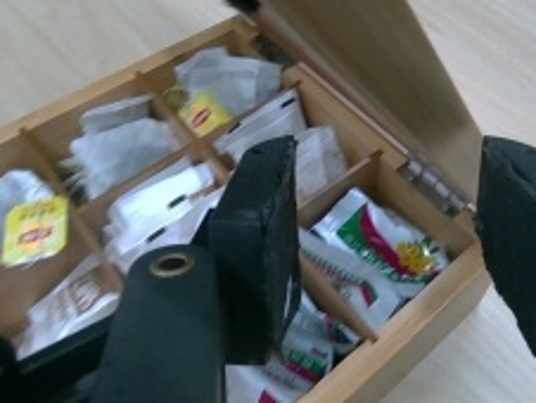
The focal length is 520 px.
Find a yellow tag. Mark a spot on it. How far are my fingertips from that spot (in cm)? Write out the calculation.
Where the fingertips would meet: at (383, 171), depth ≈ 11.2 cm
Yellow tag: at (34, 242), depth ≈ 23.7 cm
Ahead = object depth - fingertip depth = 23.7 - 11.2 = 12.5 cm
Right of the fingertips ≈ -15.1 cm
Down from the fingertips ≈ 4.0 cm
Straight-line distance = √(ahead² + right² + down²) = √(12.5² + (-15.1)² + 4.0²) = 20.0 cm
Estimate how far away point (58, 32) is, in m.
0.452
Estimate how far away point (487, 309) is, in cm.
29.7
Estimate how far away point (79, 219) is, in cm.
24.6
